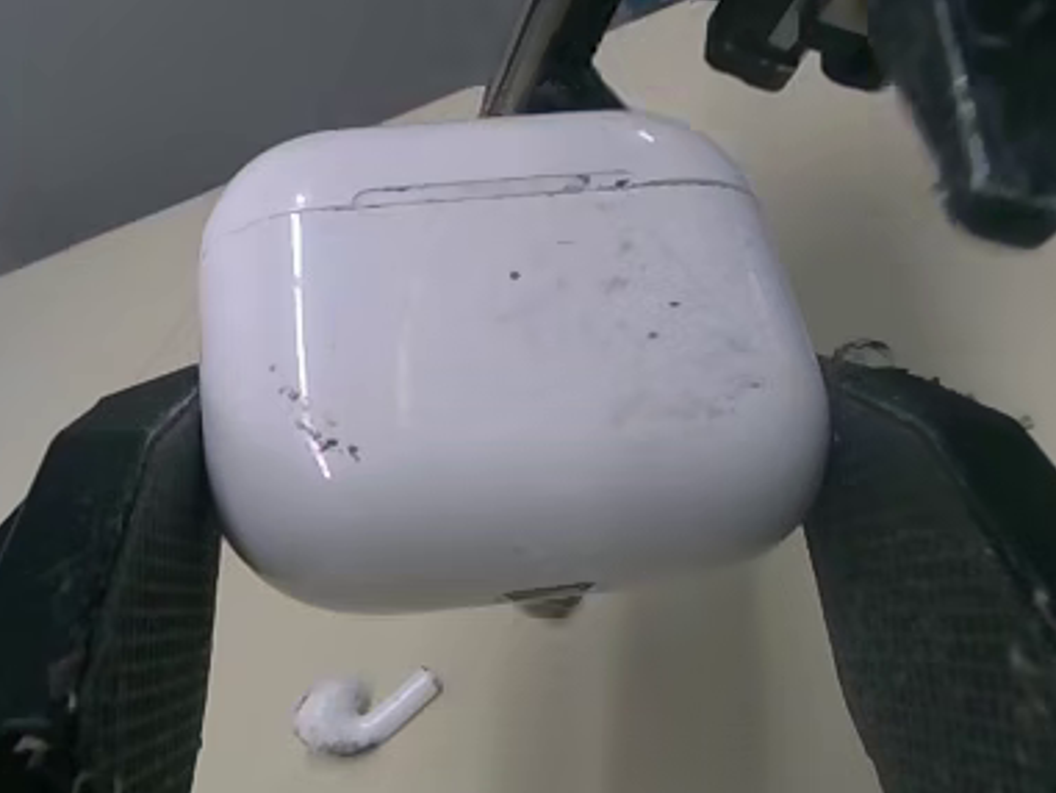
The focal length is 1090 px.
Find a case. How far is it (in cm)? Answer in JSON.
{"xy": [508, 364], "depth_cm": 8.4}
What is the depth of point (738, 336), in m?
0.086
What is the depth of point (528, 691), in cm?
22.8
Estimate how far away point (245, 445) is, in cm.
8.2
